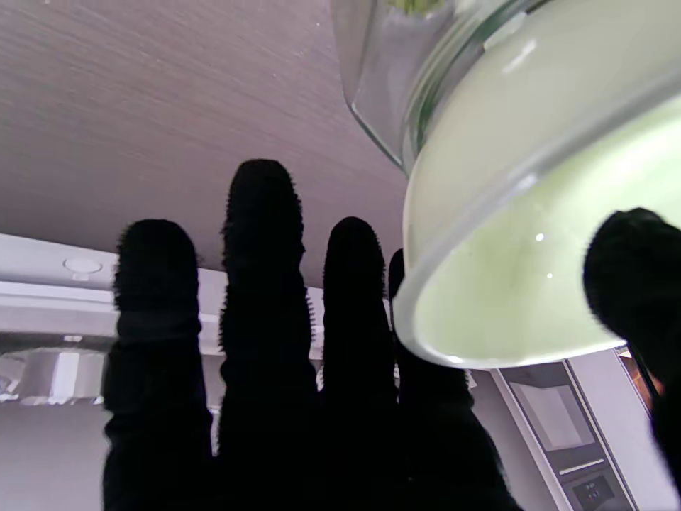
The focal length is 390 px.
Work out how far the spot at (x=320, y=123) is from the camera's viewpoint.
10.8 inches
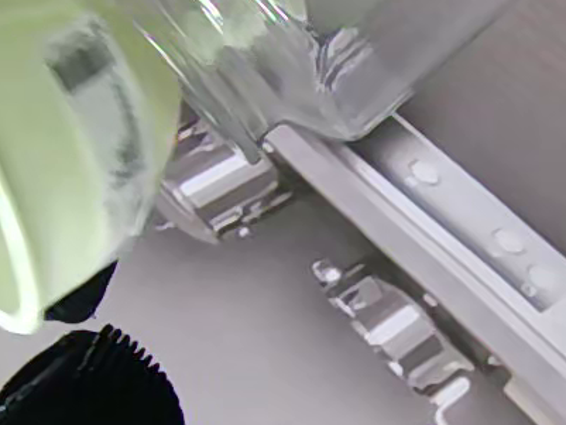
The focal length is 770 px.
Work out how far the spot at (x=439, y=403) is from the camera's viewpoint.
19.4 inches
